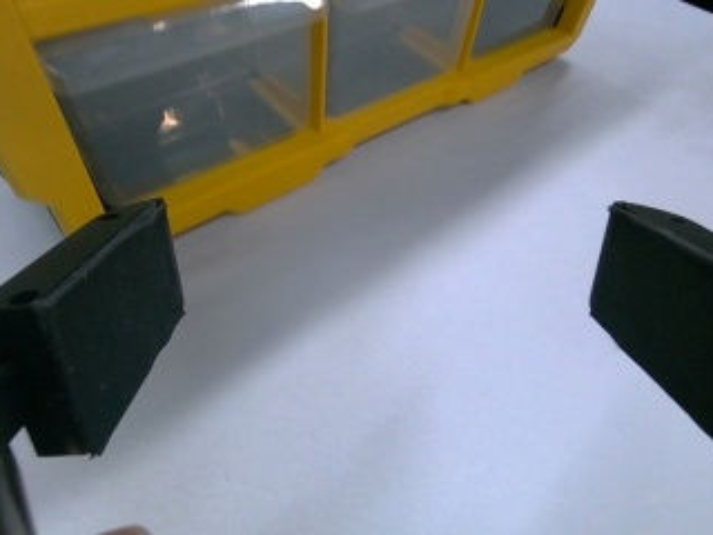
Along the camera's viewing axis, the point at (110, 248) is 7.7 cm out.
Seen from the camera, the point at (59, 277) lies at a depth of 6.8 cm.
Subtracting the depth of the point at (420, 360) from that of the point at (391, 36) gives 4.9 cm.
